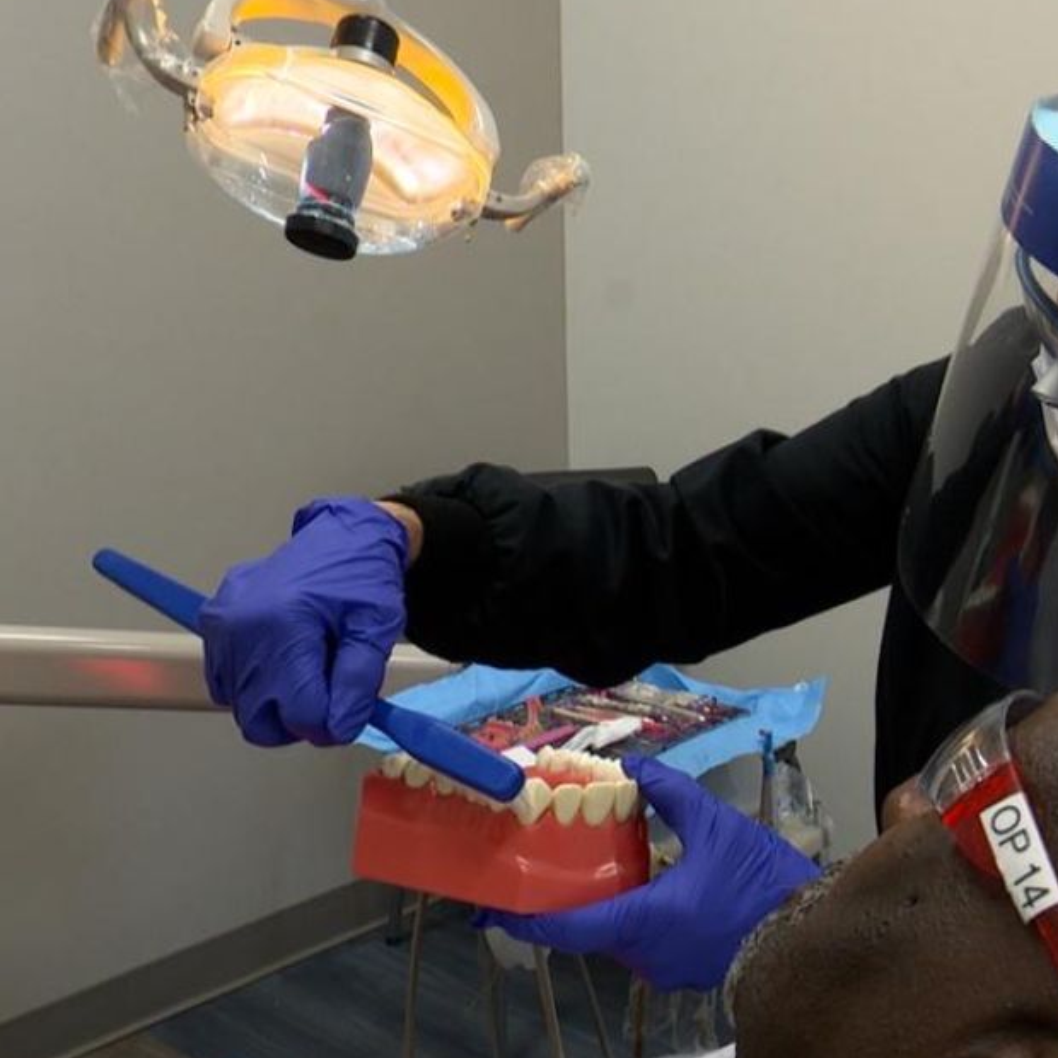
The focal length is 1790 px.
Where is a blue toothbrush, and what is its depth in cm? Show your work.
Pixel: (386, 715)
Endpoints: (96, 557), (517, 790)
Size in the image = √((517 − 96)² + (790 − 557)²) = 481 px
Actual size ≈ 27.4 cm
Distance from the camera = focal length × actual size / size in the image = 1790 × 27.4 / 481 = 102.0 cm
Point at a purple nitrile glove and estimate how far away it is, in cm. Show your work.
Pixel: (683, 895)
Endpoints: (517, 939), (785, 840)
Size in the image = √((785 − 517)² + (939 − 840)²) = 286 px
Actual size ≈ 17.6 cm
Distance from the camera = focal length × actual size / size in the image = 1790 × 17.6 / 286 = 110.2 cm
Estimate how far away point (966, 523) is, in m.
0.994
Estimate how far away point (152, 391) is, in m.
1.830
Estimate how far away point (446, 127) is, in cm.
96.3
